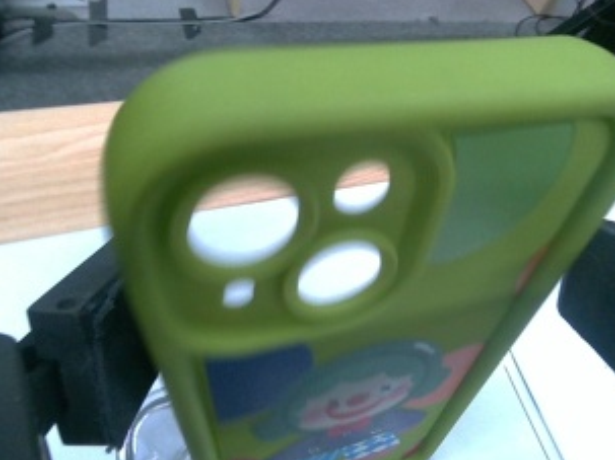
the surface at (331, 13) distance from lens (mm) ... 1489
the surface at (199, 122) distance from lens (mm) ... 45
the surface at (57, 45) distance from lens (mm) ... 1297
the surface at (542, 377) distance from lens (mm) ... 197
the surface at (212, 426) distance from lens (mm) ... 88
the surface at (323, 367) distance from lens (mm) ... 88
